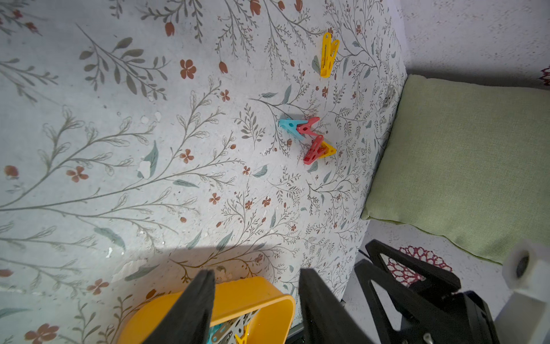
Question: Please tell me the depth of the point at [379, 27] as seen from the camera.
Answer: around 15.6 inches

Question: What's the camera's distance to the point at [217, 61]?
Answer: around 7.9 inches

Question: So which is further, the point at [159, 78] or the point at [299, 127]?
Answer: the point at [299, 127]

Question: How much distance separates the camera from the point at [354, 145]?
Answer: around 17.9 inches

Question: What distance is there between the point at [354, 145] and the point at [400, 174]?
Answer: around 7.3 inches

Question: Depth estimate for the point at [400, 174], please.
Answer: around 20.7 inches

